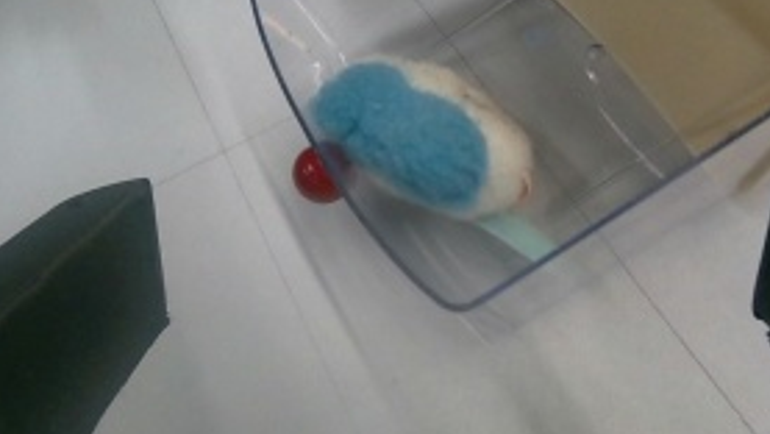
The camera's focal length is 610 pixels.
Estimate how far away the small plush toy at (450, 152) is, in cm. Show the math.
Real span ~ 5.8 cm
Endpoints: (343, 72), (517, 203)
Span in the image = sqrt((517 - 343)**2 + (203 - 72)**2) = 218 px
Depth = focal length * real span / span in the image = 610 * 5.8 / 218 = 16.2 cm
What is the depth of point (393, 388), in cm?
17.1
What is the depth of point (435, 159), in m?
0.149
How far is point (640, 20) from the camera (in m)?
0.201
